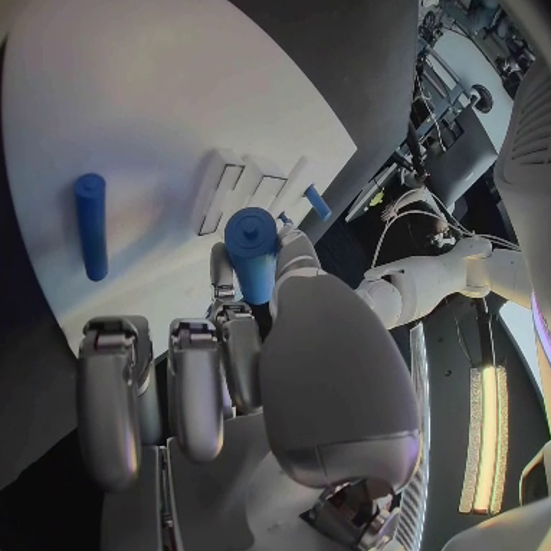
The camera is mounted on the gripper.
closer: the point at <183, 249> or the board located at <143, 115>:
The board located at <143, 115>.
more distant: the point at <215, 131> or the point at <320, 192>:
The point at <320, 192>.
estimated depth of the point at <350, 163>:
33.7 cm.
which farther the point at <206, 125> or the point at <253, 163>:
The point at <253, 163>.
the point at <335, 186> distance from viewpoint:
38.1 cm.
